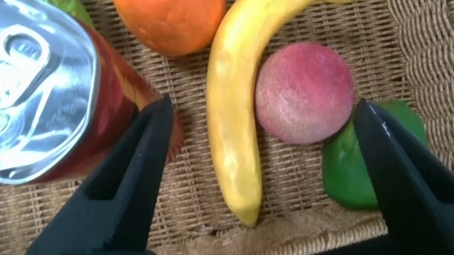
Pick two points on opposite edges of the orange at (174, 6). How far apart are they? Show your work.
True span ~ 6.8 cm
Edge pixels: (116, 6), (225, 6)
Span in the image = 225 - 116 = 109 px
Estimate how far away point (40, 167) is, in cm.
8.0
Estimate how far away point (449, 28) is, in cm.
21.7
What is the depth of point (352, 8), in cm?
26.2
